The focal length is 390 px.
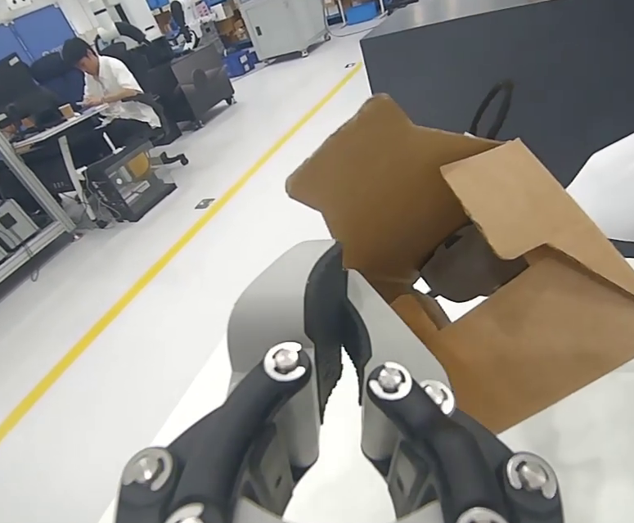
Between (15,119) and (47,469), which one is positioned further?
(15,119)

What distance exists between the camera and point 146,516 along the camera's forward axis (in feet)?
0.22

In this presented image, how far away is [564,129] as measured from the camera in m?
0.90

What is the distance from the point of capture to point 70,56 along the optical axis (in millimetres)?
2977

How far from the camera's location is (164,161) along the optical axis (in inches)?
140.25

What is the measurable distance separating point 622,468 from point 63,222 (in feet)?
11.14

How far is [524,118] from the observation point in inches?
36.36

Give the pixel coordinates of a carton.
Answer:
(532, 322)

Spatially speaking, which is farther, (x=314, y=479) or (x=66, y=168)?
(x=66, y=168)

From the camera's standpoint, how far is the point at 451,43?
900mm

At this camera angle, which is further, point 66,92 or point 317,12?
point 317,12

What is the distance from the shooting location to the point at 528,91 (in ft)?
2.91

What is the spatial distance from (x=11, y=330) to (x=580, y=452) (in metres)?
2.79

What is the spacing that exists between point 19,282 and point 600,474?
336.0cm

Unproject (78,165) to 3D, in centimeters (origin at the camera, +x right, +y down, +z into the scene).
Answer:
(-179.3, -72.0, 300.0)

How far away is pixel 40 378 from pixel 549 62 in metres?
2.27

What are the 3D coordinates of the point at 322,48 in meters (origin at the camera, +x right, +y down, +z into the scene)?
(0.085, -3.137, 5.826)

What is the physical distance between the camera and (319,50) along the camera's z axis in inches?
228.49
